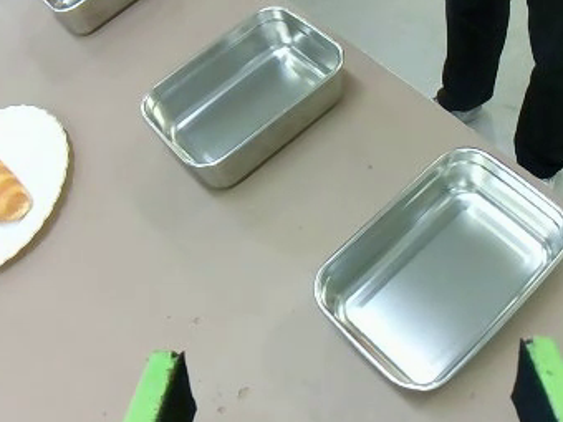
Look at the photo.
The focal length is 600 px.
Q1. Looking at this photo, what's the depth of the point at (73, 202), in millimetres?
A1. The point at (73, 202) sits about 597 millimetres away.

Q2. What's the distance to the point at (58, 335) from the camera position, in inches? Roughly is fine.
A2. Roughly 21 inches.

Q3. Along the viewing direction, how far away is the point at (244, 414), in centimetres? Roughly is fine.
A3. Somewhere near 45 centimetres.

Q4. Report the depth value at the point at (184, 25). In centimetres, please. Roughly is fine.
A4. It's 69 centimetres away.

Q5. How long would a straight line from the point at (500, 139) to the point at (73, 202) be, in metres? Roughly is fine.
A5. Looks like 1.22 metres.

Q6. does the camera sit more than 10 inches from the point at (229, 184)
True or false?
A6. True.

